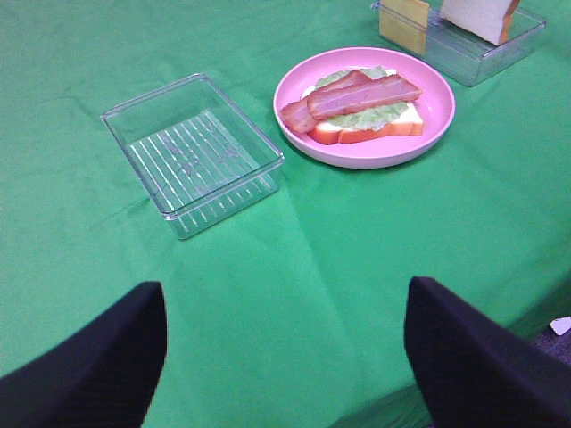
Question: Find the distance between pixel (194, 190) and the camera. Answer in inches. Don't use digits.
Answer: nineteen inches

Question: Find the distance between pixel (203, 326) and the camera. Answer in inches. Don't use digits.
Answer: fifteen inches

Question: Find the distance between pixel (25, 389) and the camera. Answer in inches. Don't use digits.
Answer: three inches

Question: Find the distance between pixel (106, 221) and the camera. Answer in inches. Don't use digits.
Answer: eighteen inches

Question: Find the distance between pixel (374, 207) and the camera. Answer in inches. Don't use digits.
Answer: eighteen inches

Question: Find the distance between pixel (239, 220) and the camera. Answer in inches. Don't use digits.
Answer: eighteen inches

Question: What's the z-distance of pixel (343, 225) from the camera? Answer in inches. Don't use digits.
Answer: seventeen inches

